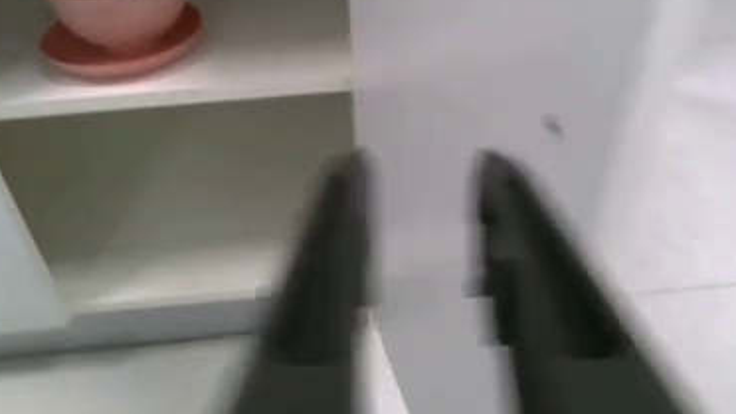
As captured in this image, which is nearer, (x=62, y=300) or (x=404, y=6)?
(x=404, y=6)

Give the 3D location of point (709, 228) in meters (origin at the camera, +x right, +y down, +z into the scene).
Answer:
(0.549, 0.036, 1.026)

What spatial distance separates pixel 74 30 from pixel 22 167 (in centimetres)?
41.0

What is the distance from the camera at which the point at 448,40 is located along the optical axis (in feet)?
1.224

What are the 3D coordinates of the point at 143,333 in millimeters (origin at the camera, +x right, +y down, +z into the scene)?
(-309, 175, 896)

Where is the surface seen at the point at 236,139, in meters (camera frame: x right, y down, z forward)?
(-0.205, -0.104, 1.003)

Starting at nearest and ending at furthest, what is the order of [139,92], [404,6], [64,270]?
[404,6] < [139,92] < [64,270]

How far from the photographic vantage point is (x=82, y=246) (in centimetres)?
87.4

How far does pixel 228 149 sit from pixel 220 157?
0.019 meters

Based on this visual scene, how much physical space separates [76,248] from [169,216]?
0.126 metres

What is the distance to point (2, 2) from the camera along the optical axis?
2.578 feet

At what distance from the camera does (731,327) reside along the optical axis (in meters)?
0.895

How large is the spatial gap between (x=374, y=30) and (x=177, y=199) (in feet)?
1.662

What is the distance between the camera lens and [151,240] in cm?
87.5

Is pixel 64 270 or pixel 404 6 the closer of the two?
pixel 404 6

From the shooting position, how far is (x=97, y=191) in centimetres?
93.9

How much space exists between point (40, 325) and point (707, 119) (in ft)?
3.896

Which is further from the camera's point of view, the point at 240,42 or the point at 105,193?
the point at 105,193

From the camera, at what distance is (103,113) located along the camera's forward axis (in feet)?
3.460

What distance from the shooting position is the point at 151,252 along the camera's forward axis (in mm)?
862

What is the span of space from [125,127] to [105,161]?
0.075 metres

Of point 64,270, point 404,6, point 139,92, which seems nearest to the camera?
point 404,6

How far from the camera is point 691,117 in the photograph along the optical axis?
123.2 centimetres
